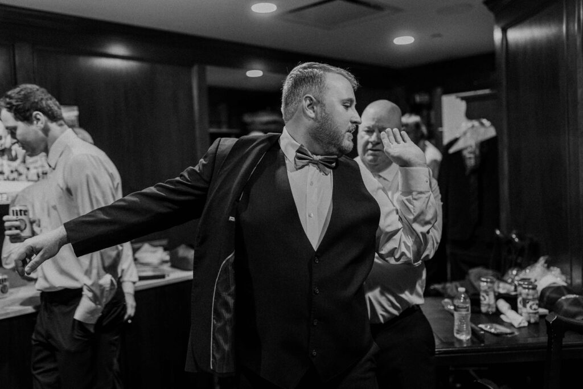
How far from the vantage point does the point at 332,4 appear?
11.1ft

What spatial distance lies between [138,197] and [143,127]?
258 cm

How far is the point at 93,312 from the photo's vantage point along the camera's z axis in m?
2.23

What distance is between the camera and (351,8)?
349 cm

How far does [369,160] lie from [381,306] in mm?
588

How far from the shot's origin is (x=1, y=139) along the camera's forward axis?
9.58ft

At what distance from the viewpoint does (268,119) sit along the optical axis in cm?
596

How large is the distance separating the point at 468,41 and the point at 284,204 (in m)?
3.72

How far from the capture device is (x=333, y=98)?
5.17ft

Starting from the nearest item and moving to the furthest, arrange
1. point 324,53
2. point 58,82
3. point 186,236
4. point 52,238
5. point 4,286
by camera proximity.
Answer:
point 52,238
point 4,286
point 58,82
point 186,236
point 324,53

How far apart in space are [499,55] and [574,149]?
43.2 inches

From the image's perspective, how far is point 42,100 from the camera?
2371mm

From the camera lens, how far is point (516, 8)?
3.21 meters

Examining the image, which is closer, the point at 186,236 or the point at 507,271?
the point at 507,271

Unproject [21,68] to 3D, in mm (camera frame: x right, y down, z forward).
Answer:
(-1610, -753, 3268)

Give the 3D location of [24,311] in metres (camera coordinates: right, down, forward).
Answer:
(-1.23, 0.54, 2.53)

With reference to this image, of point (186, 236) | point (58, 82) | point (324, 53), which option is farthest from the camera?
point (324, 53)

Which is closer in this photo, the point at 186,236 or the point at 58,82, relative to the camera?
the point at 58,82

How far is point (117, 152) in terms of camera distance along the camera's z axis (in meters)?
3.77

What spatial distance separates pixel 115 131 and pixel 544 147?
8.84 ft

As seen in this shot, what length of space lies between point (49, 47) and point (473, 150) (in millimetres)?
3124

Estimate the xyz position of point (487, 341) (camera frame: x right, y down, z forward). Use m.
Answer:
(0.78, 0.58, 2.17)

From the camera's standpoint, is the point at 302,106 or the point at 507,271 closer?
the point at 302,106
